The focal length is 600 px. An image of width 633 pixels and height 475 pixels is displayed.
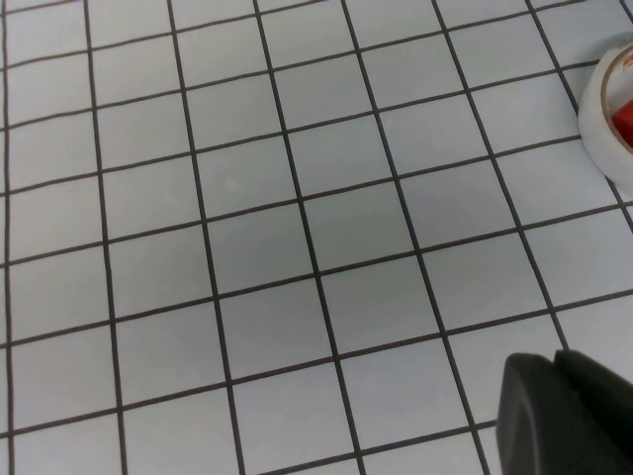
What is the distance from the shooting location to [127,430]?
25.9 centimetres

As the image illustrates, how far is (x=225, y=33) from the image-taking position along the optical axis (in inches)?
13.60

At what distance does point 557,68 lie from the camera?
0.321 m

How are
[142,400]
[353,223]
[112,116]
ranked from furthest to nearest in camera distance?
[112,116] > [353,223] > [142,400]

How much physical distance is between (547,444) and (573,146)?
0.252 m

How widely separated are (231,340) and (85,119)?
0.151 meters

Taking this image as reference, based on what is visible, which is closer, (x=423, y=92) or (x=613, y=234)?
(x=613, y=234)

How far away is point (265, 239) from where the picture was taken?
291mm

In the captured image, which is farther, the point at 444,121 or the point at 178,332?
the point at 444,121

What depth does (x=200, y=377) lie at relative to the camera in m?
0.266

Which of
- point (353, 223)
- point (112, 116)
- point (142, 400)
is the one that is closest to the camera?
point (142, 400)

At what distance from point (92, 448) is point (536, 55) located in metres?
0.291

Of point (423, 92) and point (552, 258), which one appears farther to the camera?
point (423, 92)

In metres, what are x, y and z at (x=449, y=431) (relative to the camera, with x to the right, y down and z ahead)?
(0.054, 0.078, 0.250)

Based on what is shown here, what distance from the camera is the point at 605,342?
0.856ft

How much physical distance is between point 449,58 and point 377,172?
8.1 centimetres

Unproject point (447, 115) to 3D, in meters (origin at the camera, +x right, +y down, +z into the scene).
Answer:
(0.067, -0.067, 0.313)

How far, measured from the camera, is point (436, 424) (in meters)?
0.252

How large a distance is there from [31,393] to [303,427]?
121 millimetres

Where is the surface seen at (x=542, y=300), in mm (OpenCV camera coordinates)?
(100, 25, 270)

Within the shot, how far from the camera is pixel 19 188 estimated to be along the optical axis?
311 mm

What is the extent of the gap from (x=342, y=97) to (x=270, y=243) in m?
0.092

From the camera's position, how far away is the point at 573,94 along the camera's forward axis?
1.027 ft
